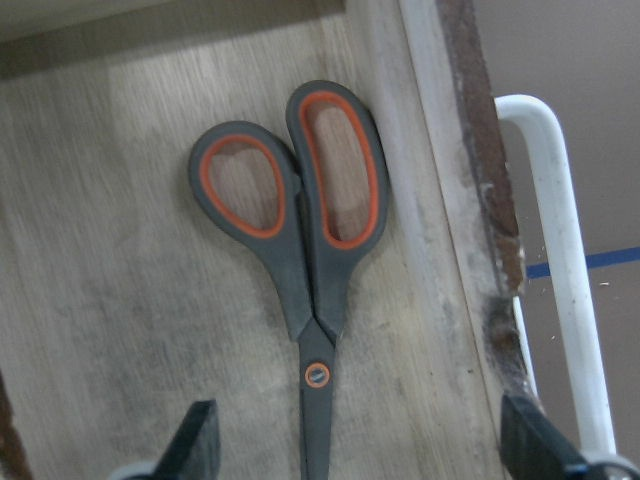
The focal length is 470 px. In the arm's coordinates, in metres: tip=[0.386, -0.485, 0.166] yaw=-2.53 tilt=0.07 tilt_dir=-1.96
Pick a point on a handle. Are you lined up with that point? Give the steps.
Handle: pixel (334, 255)
Where the gripper would land: (344, 366)
Gap right in the image: about -0.004 m
Gap up in the image: about 0.050 m
Image right, in the arm's axes = (cos(yaw), sin(yaw)) = (cos(-2.53), sin(-2.53)) = (-0.819, -0.574)
Image up, in the arm's axes = (-sin(yaw), cos(yaw)) = (0.574, -0.819)
Move = gap right * image right + gap up * image up = -0.004 * (-0.819, -0.574) + 0.050 * (0.574, -0.819) = (0.032, -0.039) m
New position = tip + move = (0.386, -0.485) + (0.032, -0.039) = (0.418, -0.524) m
Distance to move = sqrt(0.032^2 + (-0.039)^2) = 0.050 m
Lined up (within 0.02 m)? 0.050 >= 0.02, so no
